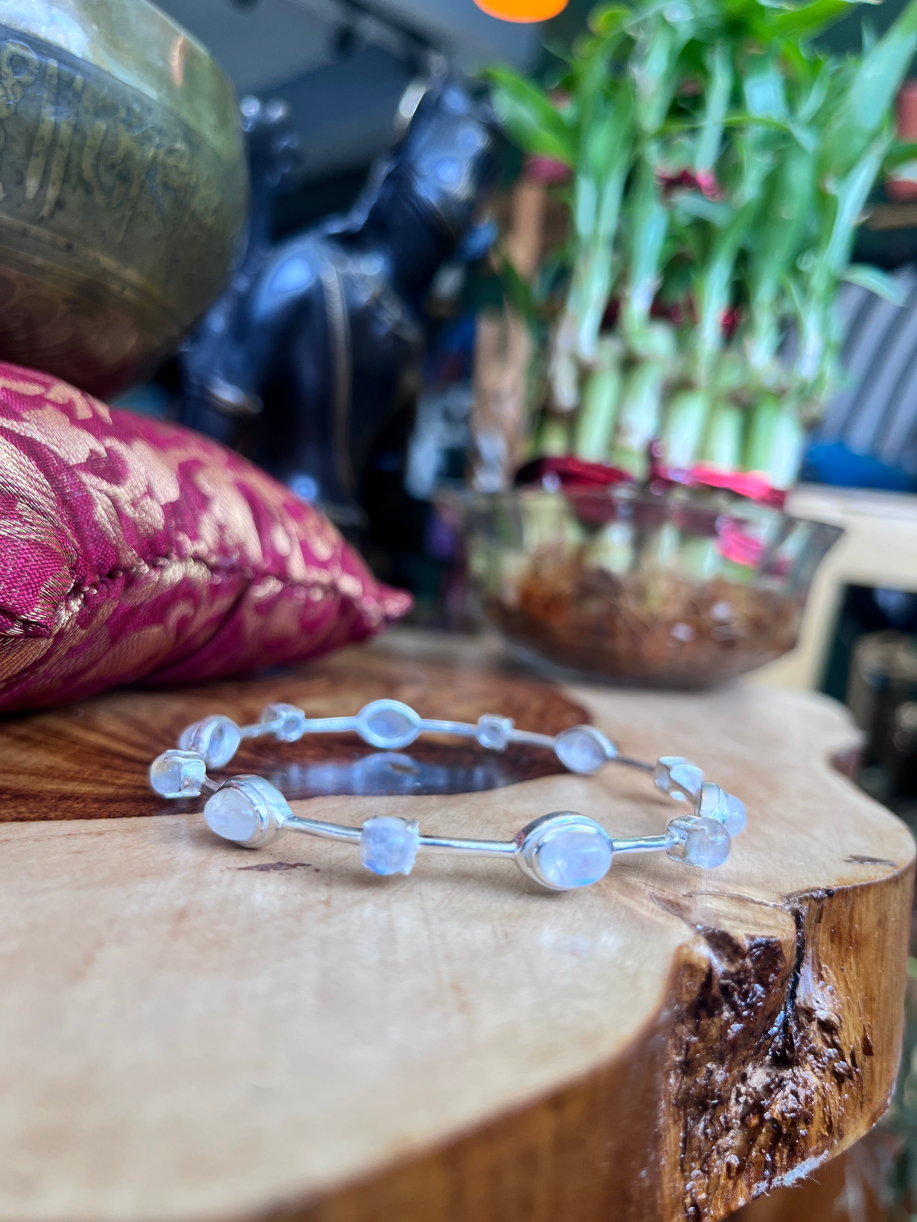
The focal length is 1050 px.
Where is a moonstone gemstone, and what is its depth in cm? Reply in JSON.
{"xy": [247, 810], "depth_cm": 11.8}
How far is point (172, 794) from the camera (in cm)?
13.3
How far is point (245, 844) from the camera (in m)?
0.121
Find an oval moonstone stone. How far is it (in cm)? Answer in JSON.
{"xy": [574, 856], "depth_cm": 11.3}
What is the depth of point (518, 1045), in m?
0.091
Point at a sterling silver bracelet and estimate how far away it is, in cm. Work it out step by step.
Position in the image: (399, 837)
Opposite edges: (149, 769), (741, 827)
Apparent size = sqrt((741 - 149)**2 + (827 - 769)**2) = 595 px
True size ~ 6.9 cm
Depth = focal length * true size / apparent size = 1050 * 6.9 / 595 = 12.2 cm
